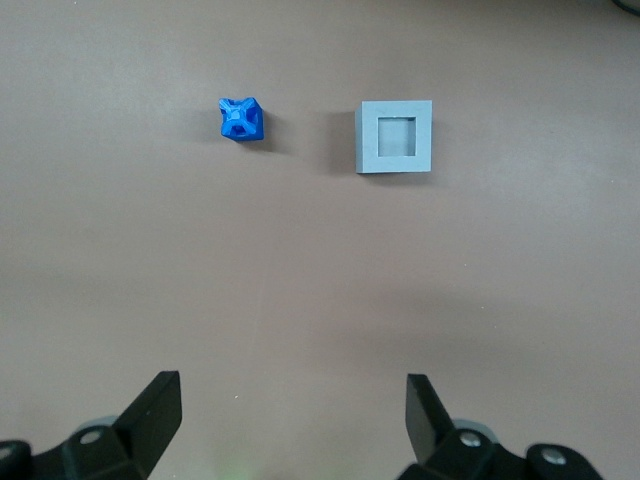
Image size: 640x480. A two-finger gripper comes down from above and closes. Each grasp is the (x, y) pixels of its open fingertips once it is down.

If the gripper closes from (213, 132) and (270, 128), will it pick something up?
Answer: Yes

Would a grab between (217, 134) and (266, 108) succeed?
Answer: Yes

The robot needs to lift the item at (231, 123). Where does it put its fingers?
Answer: [[216, 119], [266, 119]]

